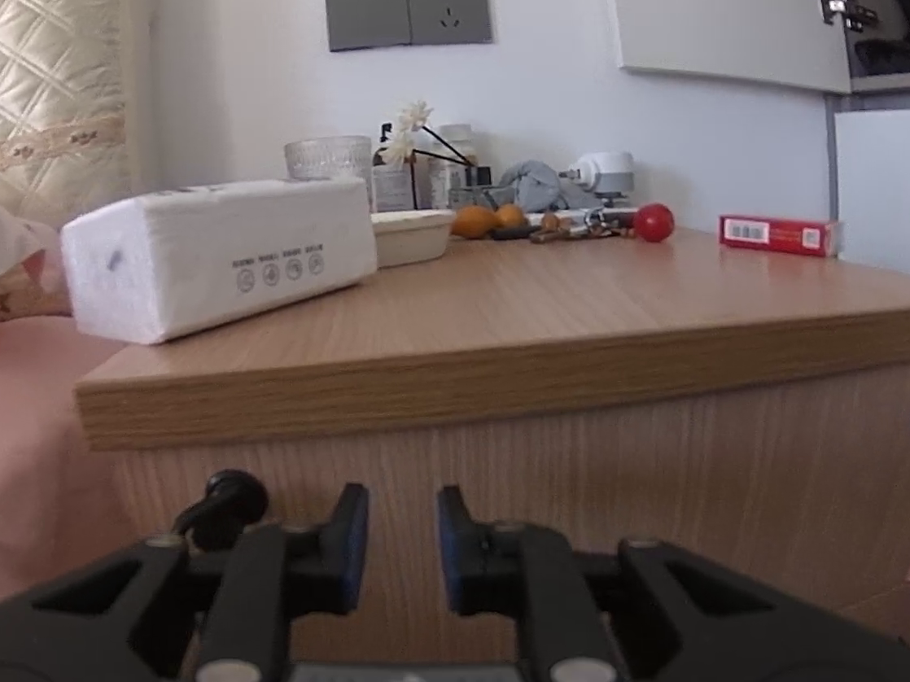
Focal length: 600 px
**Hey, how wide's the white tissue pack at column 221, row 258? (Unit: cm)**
5.7 cm

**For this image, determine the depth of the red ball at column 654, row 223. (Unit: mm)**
412 mm

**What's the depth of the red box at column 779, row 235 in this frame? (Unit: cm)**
34.3 cm

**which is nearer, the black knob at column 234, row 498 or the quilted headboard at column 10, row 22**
the black knob

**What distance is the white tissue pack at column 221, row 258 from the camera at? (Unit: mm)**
235 mm

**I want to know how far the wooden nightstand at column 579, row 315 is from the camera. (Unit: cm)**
21.5 cm

